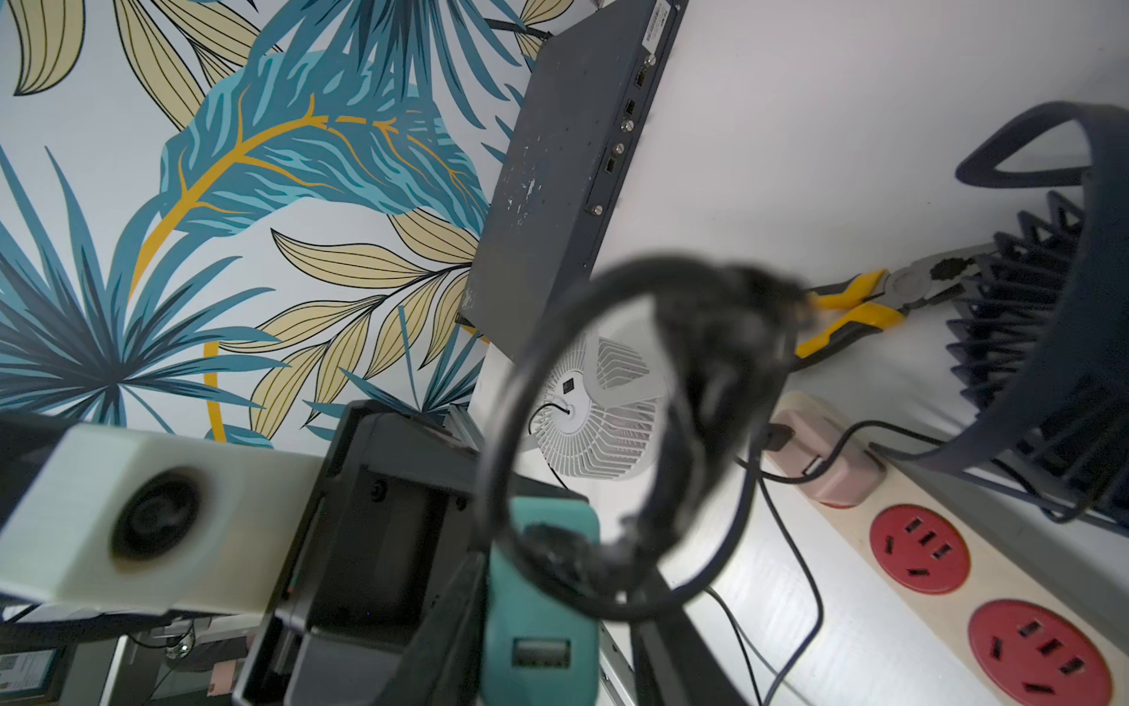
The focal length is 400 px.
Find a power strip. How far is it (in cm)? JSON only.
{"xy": [1021, 658], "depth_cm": 16.1}
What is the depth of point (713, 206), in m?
0.364
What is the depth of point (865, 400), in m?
0.243
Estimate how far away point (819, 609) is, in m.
0.240
